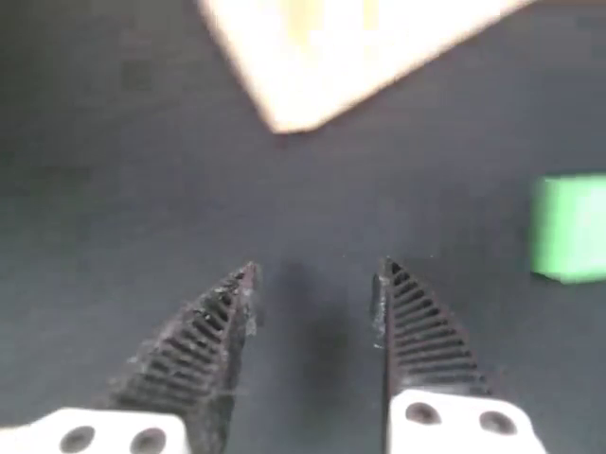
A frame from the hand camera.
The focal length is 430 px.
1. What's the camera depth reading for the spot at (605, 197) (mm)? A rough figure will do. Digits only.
154
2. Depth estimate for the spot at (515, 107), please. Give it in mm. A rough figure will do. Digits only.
150
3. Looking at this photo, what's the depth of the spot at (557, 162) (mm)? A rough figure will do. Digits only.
158
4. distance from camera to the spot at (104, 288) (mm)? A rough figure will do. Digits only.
141
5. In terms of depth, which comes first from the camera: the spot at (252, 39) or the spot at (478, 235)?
spot at (252, 39)
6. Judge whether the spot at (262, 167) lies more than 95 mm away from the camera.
yes
